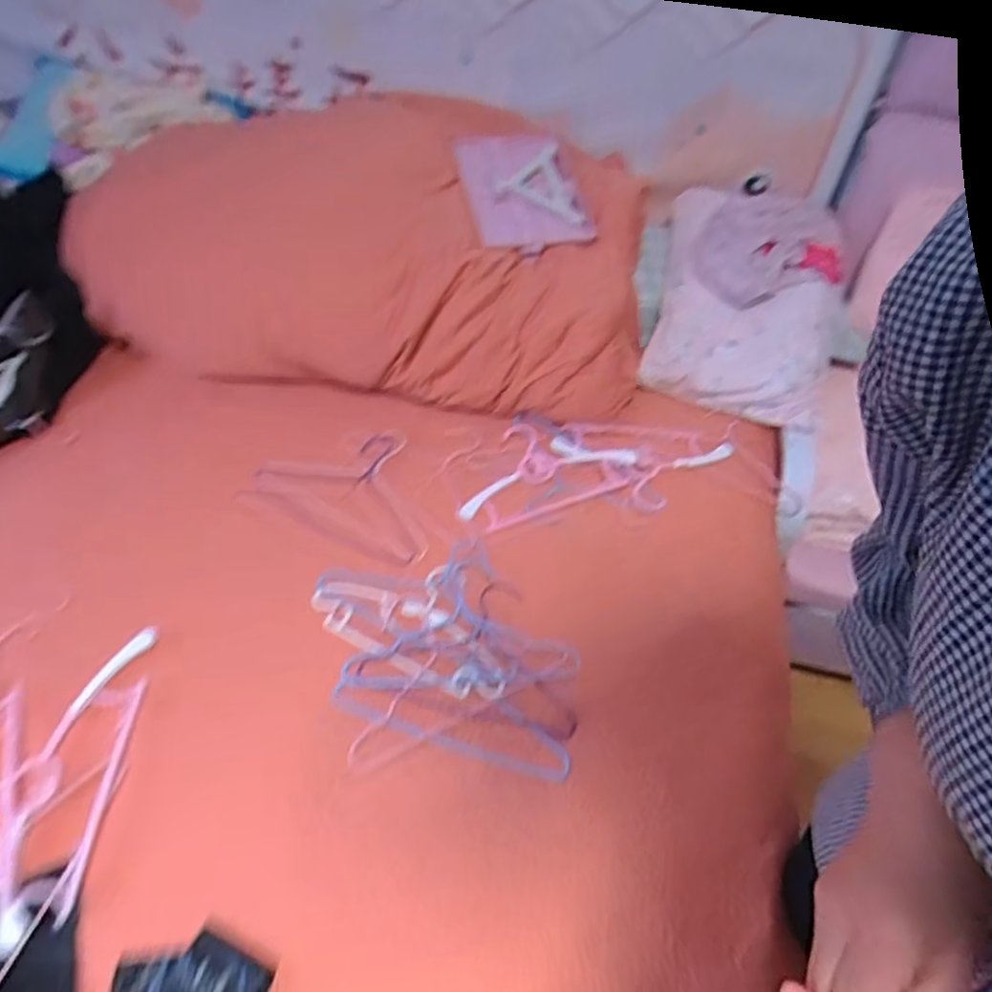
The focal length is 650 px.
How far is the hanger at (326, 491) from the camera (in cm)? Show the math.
Edges: (247, 491), (428, 549)
True size ≈ 29.2 cm
Size in pixels = √((428 - 247)² + (549 - 491)²) = 190 px
Distance from the camera = focal length · true size / size in pixels = 650 · 29.2 / 190 = 99.9 cm
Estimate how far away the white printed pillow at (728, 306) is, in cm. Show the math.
Edges: (776, 193), (730, 413)
True size ≈ 39.4 cm
Size in pixels = √((776 - 730)² + (413 - 193)²) = 225 px
Distance from the camera = focal length · true size / size in pixels = 650 · 39.4 / 225 = 113.8 cm
